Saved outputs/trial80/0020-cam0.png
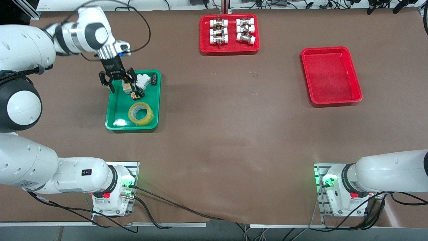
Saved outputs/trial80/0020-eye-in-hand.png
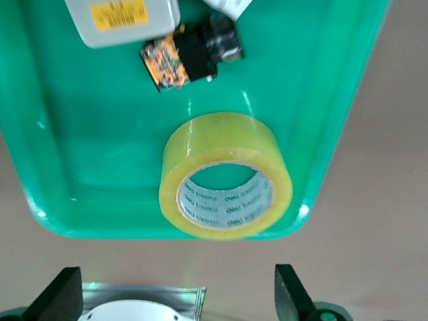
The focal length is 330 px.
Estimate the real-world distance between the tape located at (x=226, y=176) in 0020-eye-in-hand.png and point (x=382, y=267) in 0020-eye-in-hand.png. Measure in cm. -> Measured in 3D, the distance from the tape located at (x=226, y=176) in 0020-eye-in-hand.png to point (x=382, y=267) in 0020-eye-in-hand.png is 28.2 centimetres.
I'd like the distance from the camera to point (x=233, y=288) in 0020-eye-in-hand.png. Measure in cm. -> The estimated depth of point (x=233, y=288) in 0020-eye-in-hand.png from the camera is 46.9 centimetres.
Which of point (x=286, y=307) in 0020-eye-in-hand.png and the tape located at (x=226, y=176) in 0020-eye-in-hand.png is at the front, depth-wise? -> Out of point (x=286, y=307) in 0020-eye-in-hand.png and the tape located at (x=226, y=176) in 0020-eye-in-hand.png, closest to the camera is point (x=286, y=307) in 0020-eye-in-hand.png.
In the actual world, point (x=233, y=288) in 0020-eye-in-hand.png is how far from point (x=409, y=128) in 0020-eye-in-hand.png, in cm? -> The segment joining point (x=233, y=288) in 0020-eye-in-hand.png and point (x=409, y=128) in 0020-eye-in-hand.png has a length of 30.9 centimetres.
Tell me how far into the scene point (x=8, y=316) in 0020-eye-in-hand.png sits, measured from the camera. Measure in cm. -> In camera coordinates, point (x=8, y=316) in 0020-eye-in-hand.png has a depth of 10.7 centimetres.
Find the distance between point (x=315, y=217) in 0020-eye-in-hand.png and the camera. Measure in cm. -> The depth of point (x=315, y=217) in 0020-eye-in-hand.png is 37.7 centimetres.
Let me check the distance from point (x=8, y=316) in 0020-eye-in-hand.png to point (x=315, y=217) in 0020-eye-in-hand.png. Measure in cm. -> The direct distance between point (x=8, y=316) in 0020-eye-in-hand.png and point (x=315, y=217) in 0020-eye-in-hand.png works out to 32.6 centimetres.
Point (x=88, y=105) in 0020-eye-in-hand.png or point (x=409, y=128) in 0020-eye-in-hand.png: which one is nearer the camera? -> Of point (x=88, y=105) in 0020-eye-in-hand.png and point (x=409, y=128) in 0020-eye-in-hand.png, the one in front from the camera's view is point (x=88, y=105) in 0020-eye-in-hand.png.
